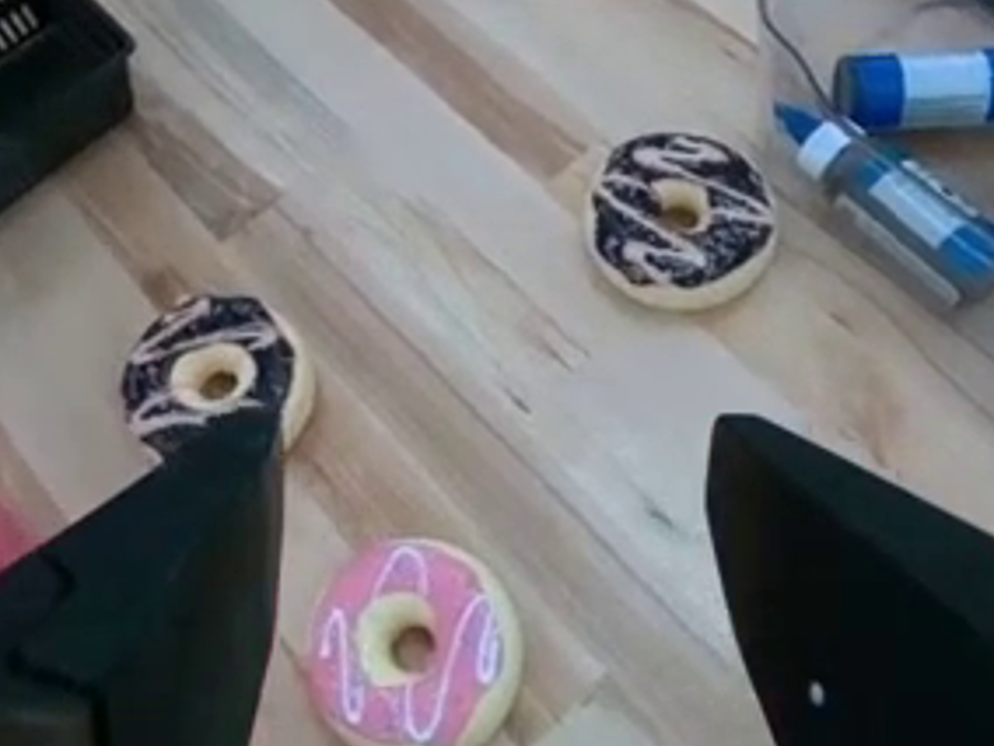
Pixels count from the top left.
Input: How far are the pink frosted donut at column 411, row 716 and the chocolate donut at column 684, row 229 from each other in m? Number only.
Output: 0.229
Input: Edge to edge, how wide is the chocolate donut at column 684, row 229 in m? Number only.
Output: 0.079
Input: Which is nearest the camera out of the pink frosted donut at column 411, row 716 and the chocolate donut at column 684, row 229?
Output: pink frosted donut
